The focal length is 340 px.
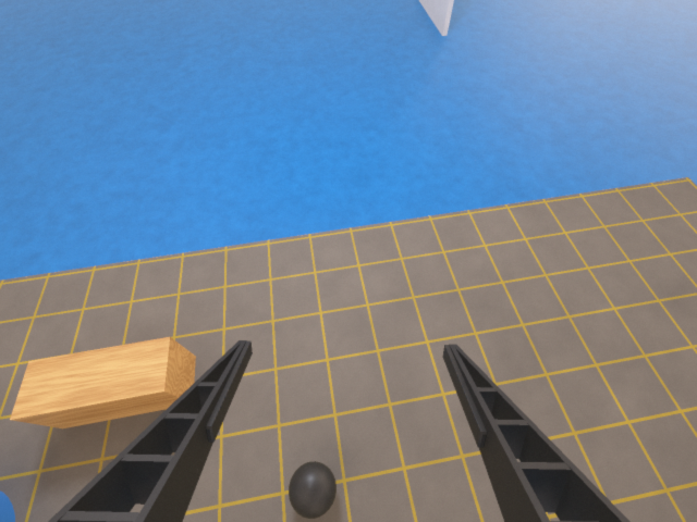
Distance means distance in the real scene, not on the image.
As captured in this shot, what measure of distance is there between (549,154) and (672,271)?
1463mm

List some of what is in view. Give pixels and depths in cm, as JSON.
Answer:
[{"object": "block", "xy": [104, 384], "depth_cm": 30.6}, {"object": "ball", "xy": [312, 489], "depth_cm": 27.9}]

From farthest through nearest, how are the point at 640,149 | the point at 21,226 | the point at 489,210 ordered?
the point at 640,149 > the point at 21,226 > the point at 489,210

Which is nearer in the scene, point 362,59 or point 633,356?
point 633,356

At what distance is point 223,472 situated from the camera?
1.056 ft

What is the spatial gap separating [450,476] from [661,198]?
0.49 m

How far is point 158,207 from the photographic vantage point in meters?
1.53

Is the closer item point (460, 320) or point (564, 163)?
point (460, 320)

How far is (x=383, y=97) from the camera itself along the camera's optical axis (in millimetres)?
1950

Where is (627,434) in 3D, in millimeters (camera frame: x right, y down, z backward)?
(271, 169, -332)

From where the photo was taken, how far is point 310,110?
189.8 centimetres

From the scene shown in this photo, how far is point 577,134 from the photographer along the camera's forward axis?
1.74m

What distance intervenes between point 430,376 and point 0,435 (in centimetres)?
44.0

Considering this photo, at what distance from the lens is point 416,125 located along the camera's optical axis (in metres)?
1.81

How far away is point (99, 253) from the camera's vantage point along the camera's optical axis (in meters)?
1.40

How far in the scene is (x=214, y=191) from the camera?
1578mm

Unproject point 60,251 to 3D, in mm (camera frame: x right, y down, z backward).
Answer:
(-1191, -38, -1413)

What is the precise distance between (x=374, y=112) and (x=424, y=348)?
1752mm
